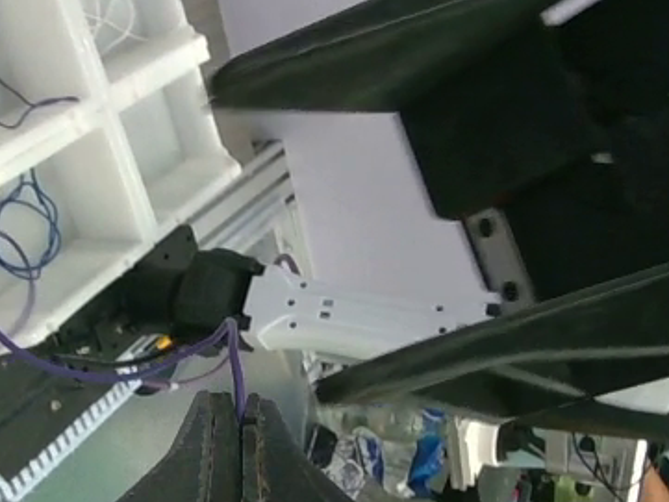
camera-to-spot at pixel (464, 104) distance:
211mm.
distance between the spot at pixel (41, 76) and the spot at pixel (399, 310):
327mm.
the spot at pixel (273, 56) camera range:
160mm.
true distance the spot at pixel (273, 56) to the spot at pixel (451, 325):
431mm.
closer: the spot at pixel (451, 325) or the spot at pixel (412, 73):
The spot at pixel (412, 73).
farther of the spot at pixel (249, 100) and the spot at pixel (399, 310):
The spot at pixel (399, 310).
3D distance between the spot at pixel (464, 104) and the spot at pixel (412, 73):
23mm.
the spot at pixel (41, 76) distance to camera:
536mm.
